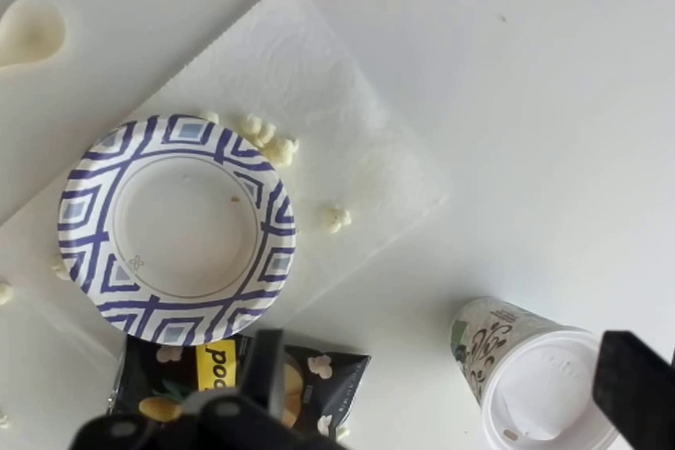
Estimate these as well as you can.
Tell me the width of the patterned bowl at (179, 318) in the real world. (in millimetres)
146 millimetres
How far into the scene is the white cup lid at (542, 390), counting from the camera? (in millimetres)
Approximately 358 millimetres.
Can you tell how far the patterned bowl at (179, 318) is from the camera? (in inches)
The depth is 15.9 inches.
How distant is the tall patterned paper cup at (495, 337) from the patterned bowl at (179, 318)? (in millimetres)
About 213 millimetres.
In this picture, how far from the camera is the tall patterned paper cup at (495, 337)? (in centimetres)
Approximately 37.2 centimetres.
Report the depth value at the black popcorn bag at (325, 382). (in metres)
Roughly 0.421 metres from the viewpoint.
